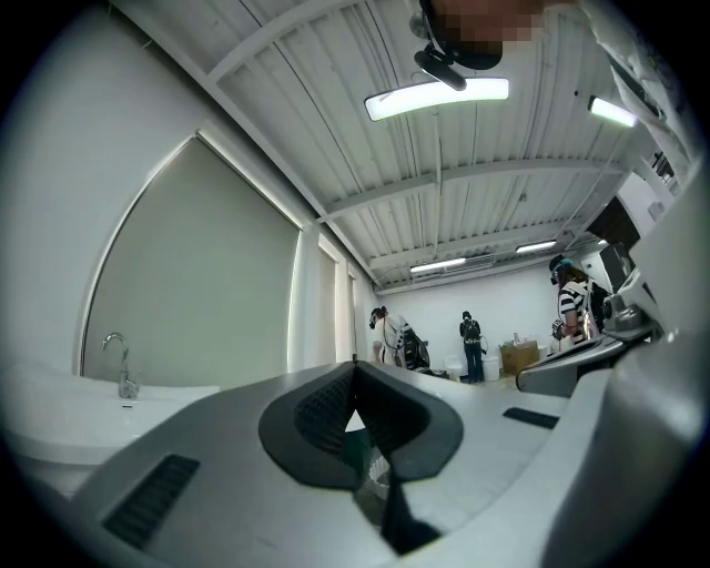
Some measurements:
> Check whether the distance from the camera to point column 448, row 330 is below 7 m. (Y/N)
Y
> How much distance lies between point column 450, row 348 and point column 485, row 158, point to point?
About 3.75 m apart.
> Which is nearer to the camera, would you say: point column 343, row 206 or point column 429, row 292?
The nearer one is point column 343, row 206.
